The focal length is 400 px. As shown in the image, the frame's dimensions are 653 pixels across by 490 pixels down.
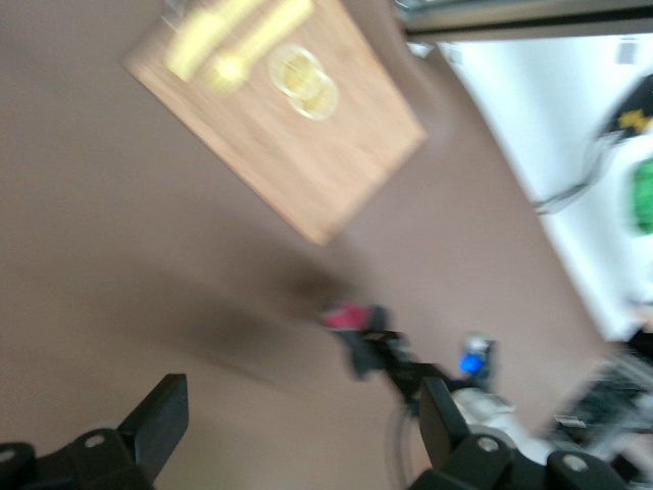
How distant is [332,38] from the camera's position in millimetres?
494

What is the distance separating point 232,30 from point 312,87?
0.116 m

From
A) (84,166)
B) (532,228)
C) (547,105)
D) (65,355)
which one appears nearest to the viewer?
(84,166)

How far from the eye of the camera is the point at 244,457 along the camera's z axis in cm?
72.2

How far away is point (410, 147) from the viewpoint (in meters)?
0.611

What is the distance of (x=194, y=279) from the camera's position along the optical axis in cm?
55.3

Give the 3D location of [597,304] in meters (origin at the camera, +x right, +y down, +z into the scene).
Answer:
(0.712, 0.147, 1.043)

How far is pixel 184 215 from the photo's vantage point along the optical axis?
51.4cm

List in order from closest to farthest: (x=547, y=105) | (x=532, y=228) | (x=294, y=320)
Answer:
(x=294, y=320) → (x=547, y=105) → (x=532, y=228)

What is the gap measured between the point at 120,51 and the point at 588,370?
54.25 inches

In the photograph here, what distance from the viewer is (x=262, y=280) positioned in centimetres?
59.7

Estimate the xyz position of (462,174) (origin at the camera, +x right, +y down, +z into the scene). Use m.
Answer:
(0.228, -0.129, 0.677)

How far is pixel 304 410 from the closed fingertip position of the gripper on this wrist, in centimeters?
62.4

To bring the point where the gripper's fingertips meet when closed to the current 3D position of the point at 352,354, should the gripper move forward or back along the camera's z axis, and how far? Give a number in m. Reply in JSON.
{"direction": "forward", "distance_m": 0.367}

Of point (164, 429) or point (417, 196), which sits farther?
point (417, 196)

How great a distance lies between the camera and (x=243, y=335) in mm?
620

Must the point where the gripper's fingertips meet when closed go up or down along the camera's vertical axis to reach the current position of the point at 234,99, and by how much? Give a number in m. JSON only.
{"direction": "up", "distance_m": 0.242}

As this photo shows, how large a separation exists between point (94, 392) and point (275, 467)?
383 millimetres

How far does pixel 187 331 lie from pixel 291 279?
171 millimetres

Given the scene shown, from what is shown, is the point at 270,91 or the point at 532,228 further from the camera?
the point at 532,228

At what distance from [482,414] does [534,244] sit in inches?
19.96

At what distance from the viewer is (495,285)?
0.828 meters

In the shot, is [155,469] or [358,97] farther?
[358,97]

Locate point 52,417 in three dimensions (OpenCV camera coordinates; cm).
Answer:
(-38.5, 23.3, 54.5)

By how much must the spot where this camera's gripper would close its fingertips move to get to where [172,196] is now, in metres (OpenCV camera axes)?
(-0.188, -0.129, 0.335)

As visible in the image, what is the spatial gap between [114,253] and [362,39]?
42.1cm

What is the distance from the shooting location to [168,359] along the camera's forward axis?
0.585 metres
